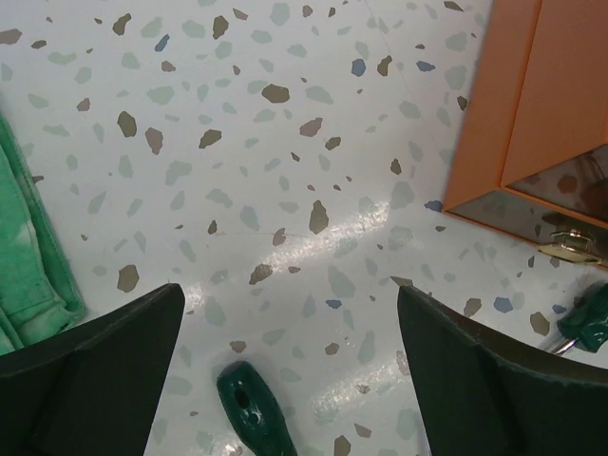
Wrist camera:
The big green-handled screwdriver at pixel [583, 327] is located 0.239 meters from the end effector's fingertips.
